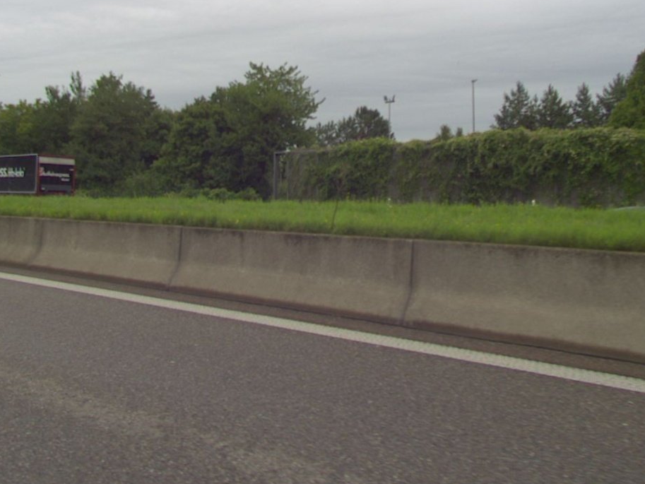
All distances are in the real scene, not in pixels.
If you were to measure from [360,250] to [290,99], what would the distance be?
1817 inches

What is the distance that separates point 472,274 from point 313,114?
4935 cm

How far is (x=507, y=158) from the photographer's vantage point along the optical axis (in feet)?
119

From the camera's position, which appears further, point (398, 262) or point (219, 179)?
point (219, 179)

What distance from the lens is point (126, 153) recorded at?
2579 inches

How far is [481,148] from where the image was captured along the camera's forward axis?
1453 inches

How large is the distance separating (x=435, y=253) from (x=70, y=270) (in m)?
6.02

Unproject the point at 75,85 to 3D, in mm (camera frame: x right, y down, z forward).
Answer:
(-25211, -15473, 69260)

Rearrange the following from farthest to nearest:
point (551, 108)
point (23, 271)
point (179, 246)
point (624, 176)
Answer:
point (551, 108) > point (624, 176) > point (23, 271) > point (179, 246)

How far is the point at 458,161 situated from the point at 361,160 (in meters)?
6.27

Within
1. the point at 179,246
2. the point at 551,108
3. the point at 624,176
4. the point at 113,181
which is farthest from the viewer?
the point at 113,181

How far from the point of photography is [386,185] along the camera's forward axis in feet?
135

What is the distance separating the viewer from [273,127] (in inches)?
2045

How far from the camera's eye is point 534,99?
183 ft

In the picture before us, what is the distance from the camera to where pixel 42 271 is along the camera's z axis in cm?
1087

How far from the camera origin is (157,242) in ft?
31.0

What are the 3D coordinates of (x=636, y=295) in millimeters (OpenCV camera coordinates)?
(2457, 395, 5775)

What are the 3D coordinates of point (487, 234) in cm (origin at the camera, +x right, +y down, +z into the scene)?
(155, -8, 680)

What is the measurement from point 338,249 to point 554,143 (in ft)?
97.6

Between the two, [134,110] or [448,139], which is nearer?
[448,139]

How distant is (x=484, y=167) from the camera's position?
3699cm

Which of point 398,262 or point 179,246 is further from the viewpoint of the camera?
point 179,246

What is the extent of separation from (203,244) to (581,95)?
49.6 m
